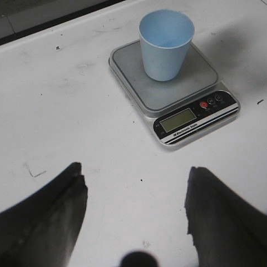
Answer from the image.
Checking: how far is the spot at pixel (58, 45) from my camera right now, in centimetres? ~51.4 centimetres
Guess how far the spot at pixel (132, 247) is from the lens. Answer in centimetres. ~34.4 centimetres
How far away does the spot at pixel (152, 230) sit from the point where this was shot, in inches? ~13.9 inches
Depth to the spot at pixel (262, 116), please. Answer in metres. ~0.434 metres
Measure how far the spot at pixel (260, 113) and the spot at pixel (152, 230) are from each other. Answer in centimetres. ~25.4 centimetres
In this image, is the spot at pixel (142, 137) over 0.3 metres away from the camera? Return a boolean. True
